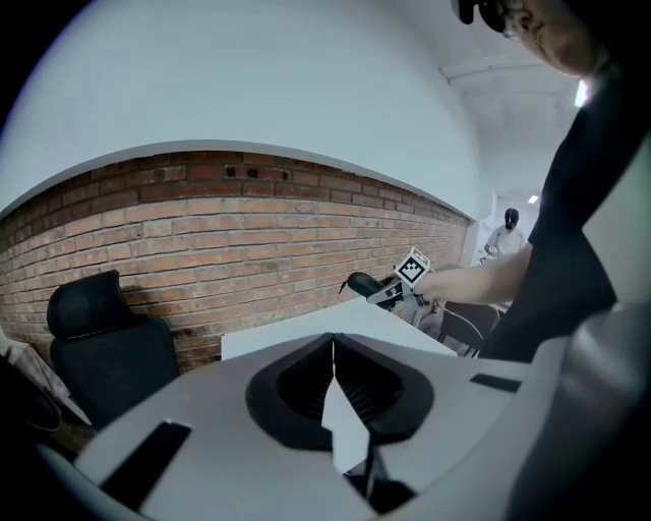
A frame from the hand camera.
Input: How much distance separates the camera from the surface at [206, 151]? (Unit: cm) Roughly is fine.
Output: 37
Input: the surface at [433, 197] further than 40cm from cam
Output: yes
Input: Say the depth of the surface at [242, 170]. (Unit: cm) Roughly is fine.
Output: 45
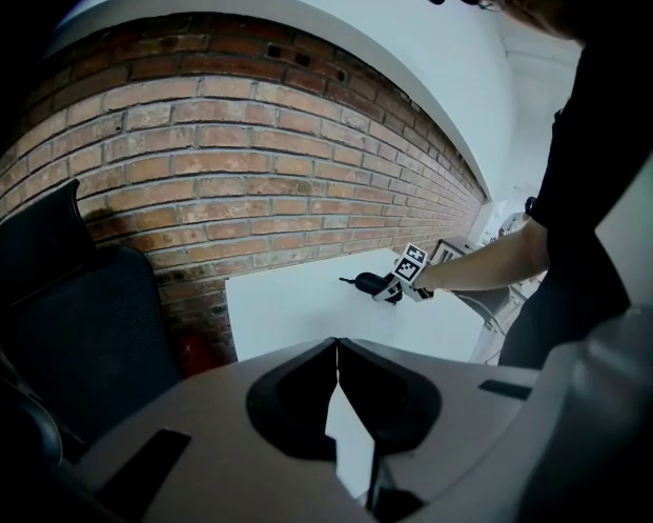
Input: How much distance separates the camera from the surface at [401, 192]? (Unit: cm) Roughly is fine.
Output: 69
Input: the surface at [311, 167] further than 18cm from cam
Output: yes
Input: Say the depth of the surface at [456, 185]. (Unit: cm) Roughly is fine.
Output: 99
